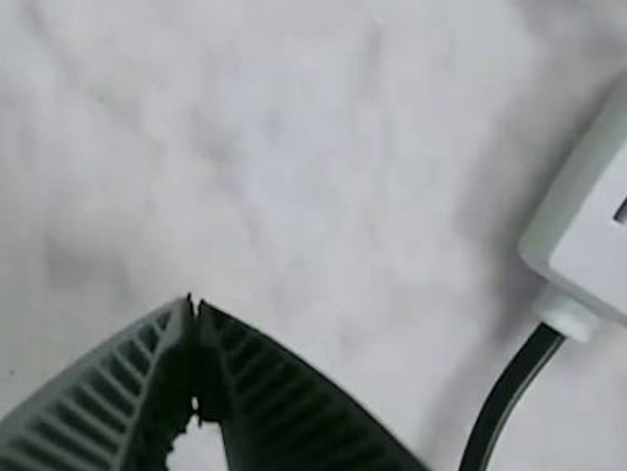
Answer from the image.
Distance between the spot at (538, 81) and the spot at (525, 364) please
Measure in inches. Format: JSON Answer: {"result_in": 2.2}
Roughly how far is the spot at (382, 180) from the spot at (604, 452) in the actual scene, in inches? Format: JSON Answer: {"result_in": 2.7}
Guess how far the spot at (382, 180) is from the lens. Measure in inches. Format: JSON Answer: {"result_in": 6.2}
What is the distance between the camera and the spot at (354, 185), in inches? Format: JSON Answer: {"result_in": 6.2}
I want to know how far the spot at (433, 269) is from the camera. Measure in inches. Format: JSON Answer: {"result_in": 6.2}
